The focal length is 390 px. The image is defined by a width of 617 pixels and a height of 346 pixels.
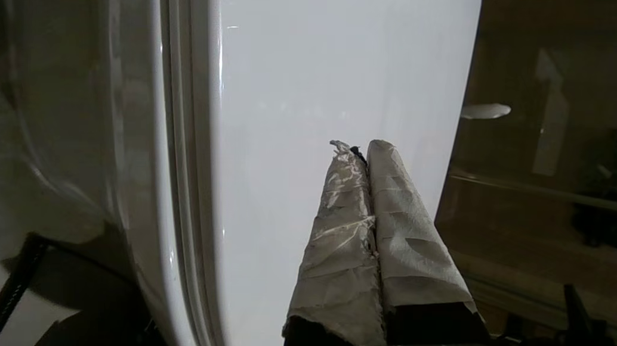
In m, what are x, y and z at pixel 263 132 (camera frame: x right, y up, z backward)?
(-0.029, 0.026, -0.258)

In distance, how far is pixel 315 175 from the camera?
30.8 cm

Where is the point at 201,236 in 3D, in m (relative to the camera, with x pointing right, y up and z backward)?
(-0.067, -0.040, -0.246)

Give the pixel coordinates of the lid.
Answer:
(315, 77)

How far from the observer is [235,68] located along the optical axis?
0.763 feet

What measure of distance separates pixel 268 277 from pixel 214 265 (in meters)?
0.06

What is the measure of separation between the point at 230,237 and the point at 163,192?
50 mm

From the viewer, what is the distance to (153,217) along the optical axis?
0.25 meters

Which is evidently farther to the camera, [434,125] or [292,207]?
[434,125]

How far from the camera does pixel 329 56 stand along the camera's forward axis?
29.3cm

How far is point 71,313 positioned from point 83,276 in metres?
0.06

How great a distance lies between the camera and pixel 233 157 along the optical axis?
9.55 inches

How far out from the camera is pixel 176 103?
223mm

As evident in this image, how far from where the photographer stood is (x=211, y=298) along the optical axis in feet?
0.84

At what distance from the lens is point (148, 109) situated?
0.762ft

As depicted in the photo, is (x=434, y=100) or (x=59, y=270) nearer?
(x=434, y=100)

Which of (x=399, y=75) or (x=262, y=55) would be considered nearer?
(x=262, y=55)

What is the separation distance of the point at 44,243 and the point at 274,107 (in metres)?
0.54
